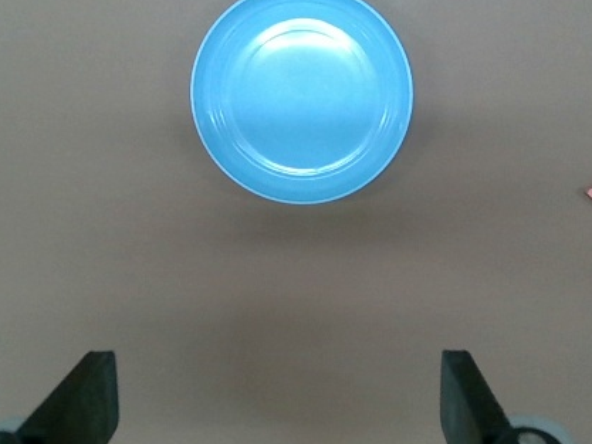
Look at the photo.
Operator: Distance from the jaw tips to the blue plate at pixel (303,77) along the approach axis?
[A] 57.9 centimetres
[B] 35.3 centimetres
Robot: [B] 35.3 centimetres
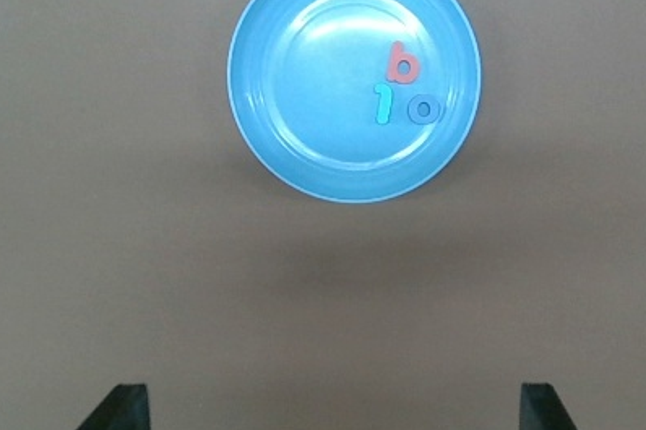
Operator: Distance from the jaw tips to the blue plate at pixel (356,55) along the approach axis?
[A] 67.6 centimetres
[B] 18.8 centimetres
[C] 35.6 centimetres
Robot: [C] 35.6 centimetres
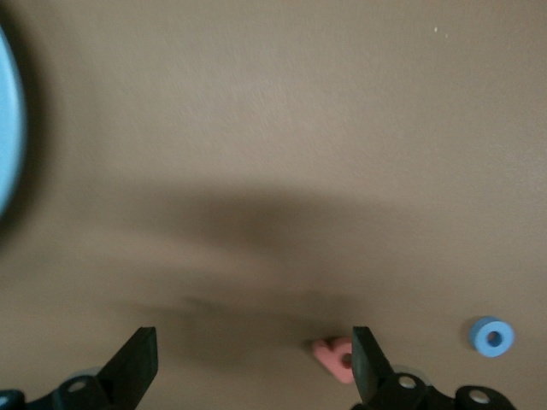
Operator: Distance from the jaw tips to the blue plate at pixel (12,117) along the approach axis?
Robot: 1.0 centimetres
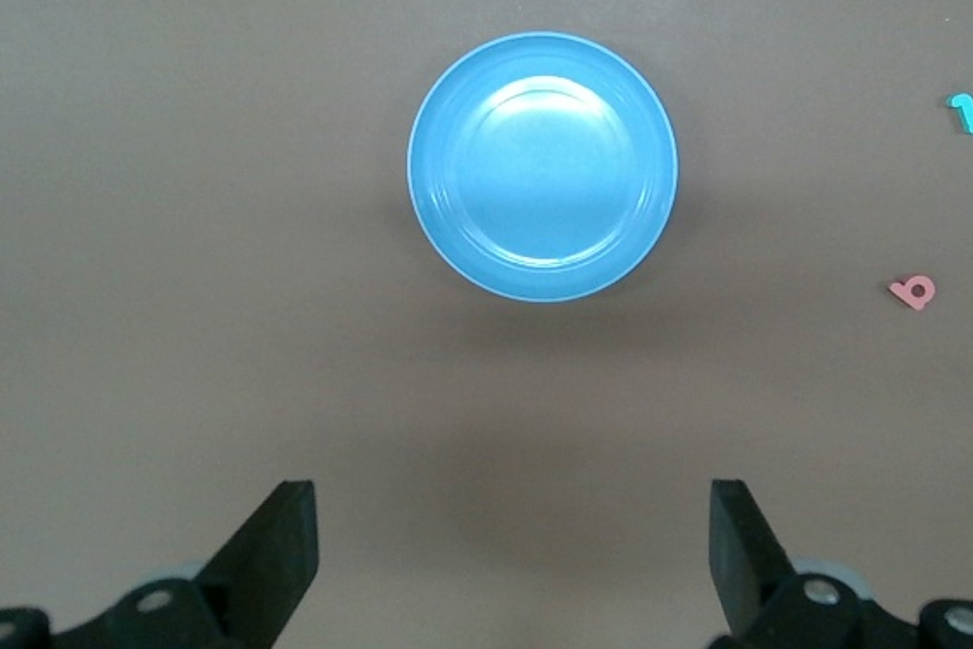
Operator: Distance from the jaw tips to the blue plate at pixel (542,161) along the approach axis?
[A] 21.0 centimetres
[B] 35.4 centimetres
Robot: [B] 35.4 centimetres
